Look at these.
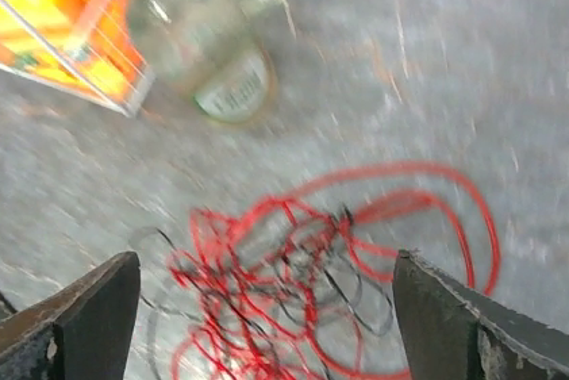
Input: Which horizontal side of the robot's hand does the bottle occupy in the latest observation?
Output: left
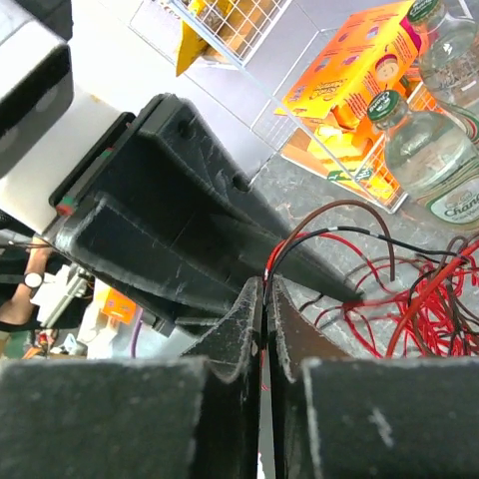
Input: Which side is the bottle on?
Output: right
